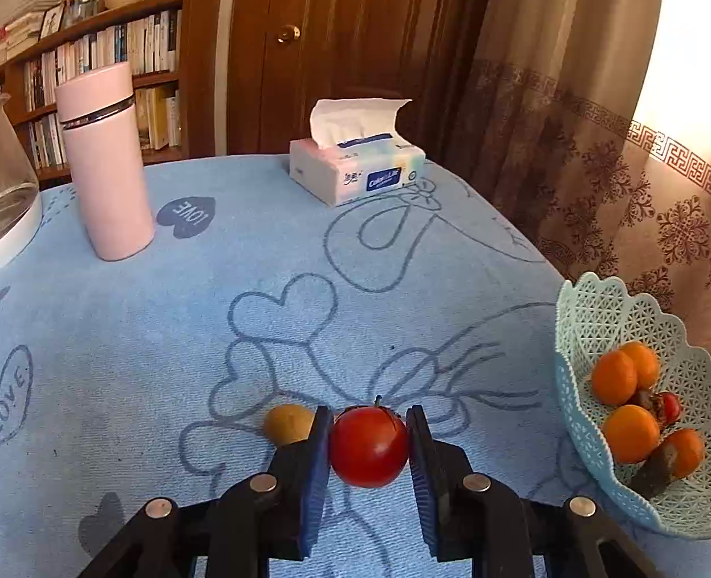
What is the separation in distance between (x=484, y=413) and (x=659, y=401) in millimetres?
140

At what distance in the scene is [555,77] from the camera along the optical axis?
618mm

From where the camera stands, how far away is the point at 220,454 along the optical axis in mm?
153

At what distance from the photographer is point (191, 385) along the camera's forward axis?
0.179m

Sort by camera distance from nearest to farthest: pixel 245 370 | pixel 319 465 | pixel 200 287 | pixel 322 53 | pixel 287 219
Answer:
1. pixel 319 465
2. pixel 245 370
3. pixel 200 287
4. pixel 287 219
5. pixel 322 53

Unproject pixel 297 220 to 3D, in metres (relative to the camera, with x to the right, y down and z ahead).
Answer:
(-0.052, -0.063, 0.314)

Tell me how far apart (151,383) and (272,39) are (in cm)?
117.1

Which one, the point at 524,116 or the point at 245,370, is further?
the point at 524,116

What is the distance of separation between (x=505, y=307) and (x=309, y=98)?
1088mm

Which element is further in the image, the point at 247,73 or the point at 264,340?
the point at 247,73

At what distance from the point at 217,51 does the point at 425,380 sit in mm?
1242

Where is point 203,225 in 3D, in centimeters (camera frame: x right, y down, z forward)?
(-13.9, -6.1, 29.7)

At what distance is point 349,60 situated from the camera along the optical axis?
0.995m

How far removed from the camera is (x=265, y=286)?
0.244m

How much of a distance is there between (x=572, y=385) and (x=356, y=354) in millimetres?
125

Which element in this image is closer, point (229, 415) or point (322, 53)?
point (229, 415)

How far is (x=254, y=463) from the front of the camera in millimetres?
153

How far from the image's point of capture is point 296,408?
0.159m

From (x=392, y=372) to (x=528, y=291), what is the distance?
0.157 meters

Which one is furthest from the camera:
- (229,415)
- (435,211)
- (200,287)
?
(435,211)

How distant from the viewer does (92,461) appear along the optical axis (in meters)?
0.132

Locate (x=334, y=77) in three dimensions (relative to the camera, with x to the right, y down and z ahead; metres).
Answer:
(-0.077, -0.716, 1.032)

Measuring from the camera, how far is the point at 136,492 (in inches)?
5.03
